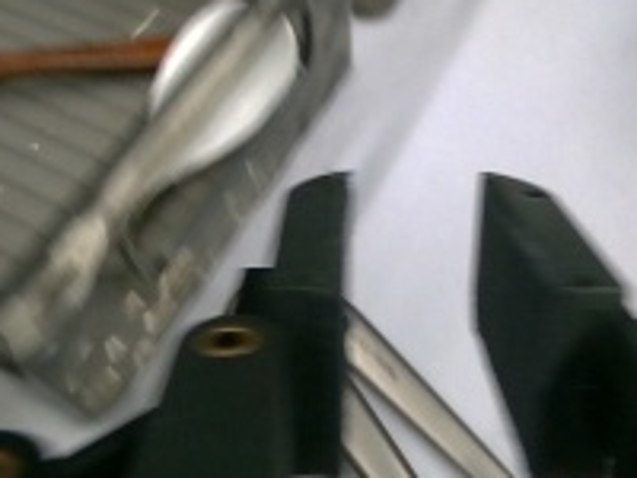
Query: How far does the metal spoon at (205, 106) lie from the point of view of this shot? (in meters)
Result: 0.162 metres from the camera.
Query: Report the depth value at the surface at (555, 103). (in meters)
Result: Its depth is about 0.235 metres.
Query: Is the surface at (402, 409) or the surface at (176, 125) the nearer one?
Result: I'd say the surface at (176, 125).
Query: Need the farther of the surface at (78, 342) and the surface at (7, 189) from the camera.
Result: That's the surface at (7, 189).
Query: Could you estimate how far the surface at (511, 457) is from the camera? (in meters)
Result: Close to 0.182 metres.
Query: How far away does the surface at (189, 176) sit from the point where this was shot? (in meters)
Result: Depth: 0.171 metres.
